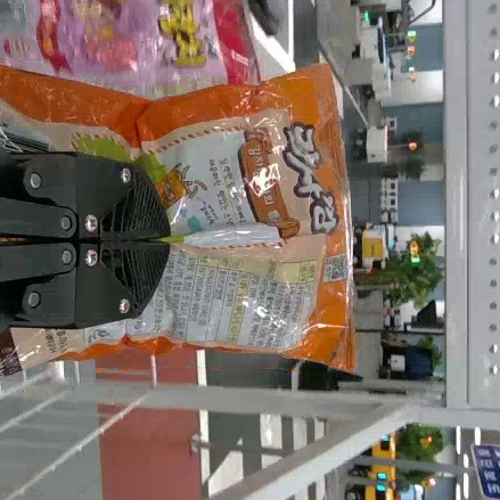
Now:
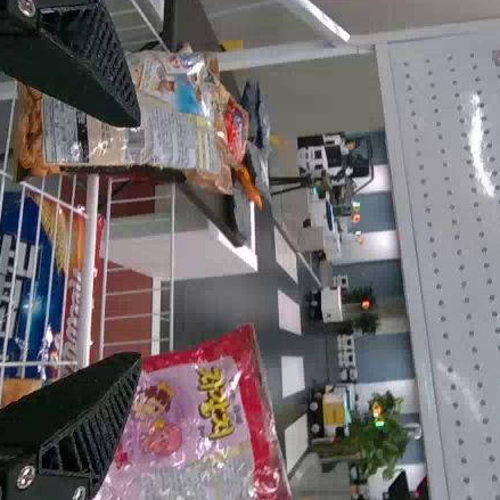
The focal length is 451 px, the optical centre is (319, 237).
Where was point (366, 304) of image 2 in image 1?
[412, 146]
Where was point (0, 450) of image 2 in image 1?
on the gripper
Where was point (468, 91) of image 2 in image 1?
out of view
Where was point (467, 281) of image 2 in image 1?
out of view
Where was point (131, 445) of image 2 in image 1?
[73, 50]
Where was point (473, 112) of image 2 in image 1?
out of view
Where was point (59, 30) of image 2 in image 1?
on the gripper
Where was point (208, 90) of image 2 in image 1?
out of view
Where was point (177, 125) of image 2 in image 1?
out of view
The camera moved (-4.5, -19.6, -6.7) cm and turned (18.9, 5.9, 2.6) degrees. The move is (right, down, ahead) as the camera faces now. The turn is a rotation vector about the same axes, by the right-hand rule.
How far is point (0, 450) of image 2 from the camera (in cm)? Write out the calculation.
In image 1: it moves with the camera, so can't triangulate
Depth by eye ≈ 9.7 cm
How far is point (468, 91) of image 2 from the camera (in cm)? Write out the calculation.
In image 1: out of view, so can't triangulate
Depth by eye ≈ 50.2 cm
